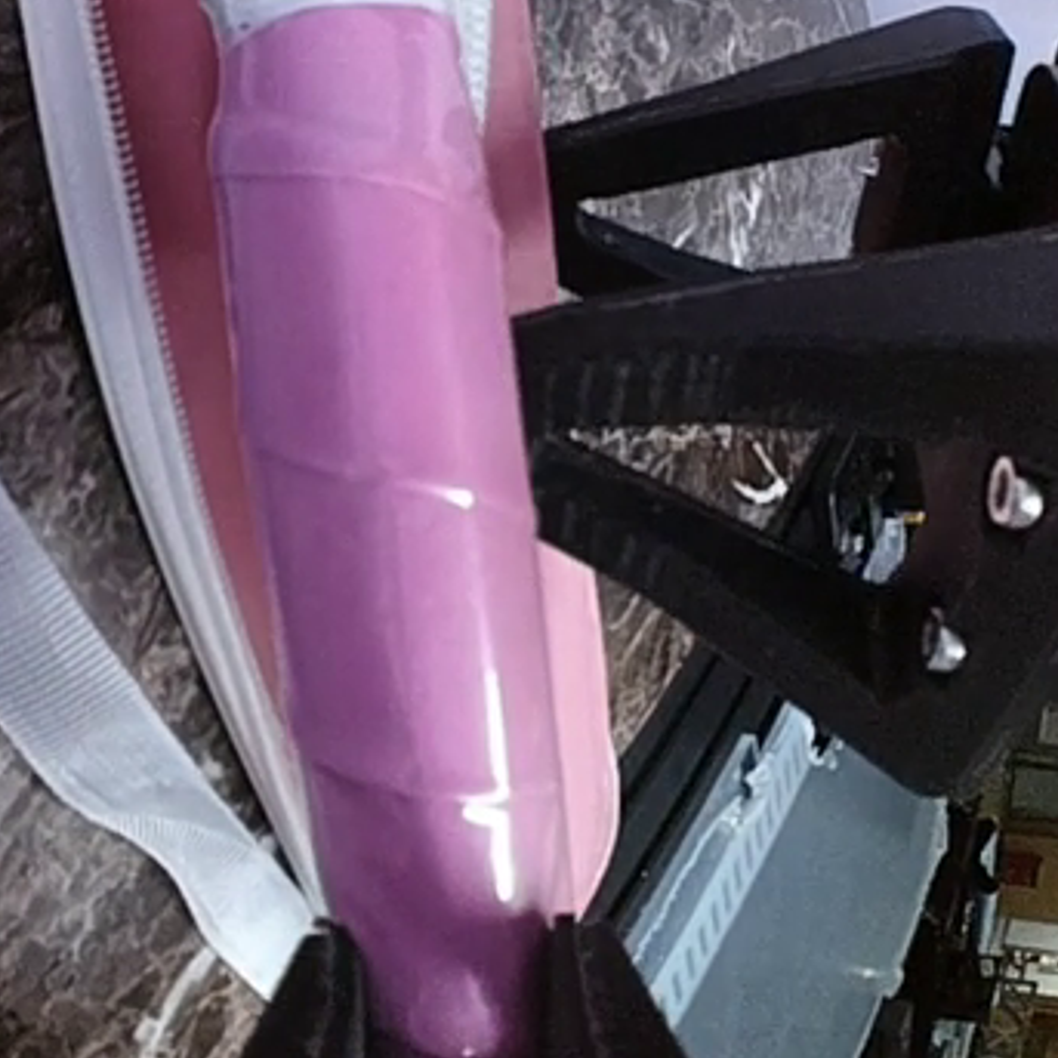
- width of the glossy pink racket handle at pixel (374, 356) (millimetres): 22
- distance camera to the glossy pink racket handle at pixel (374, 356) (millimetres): 84
